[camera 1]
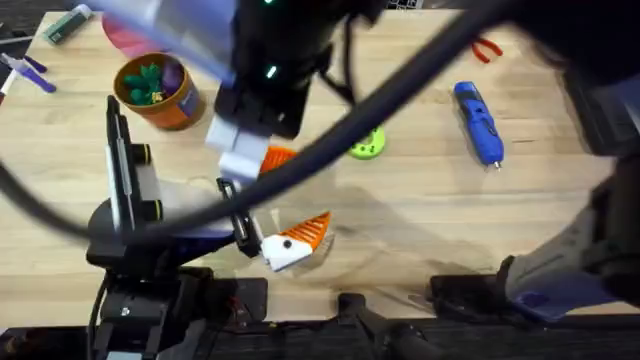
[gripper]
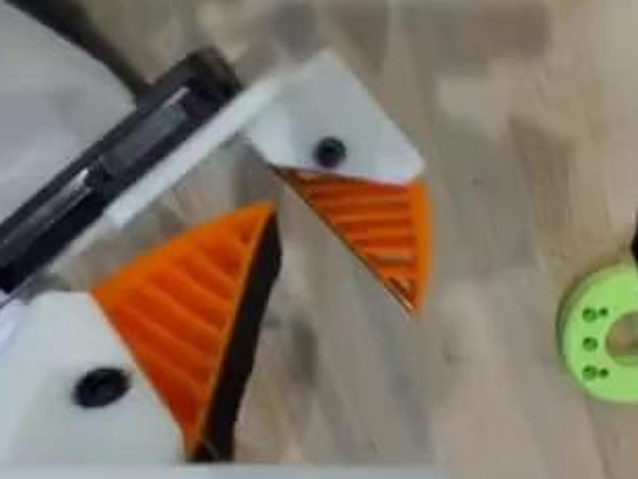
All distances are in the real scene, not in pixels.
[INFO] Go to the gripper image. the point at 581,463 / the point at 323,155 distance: 0.341 m
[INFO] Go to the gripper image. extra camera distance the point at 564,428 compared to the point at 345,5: 0.077 m
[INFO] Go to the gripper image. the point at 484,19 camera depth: 0.399 m
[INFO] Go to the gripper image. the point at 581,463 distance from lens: 0.484 m
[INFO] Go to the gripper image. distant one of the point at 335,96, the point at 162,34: the point at 162,34
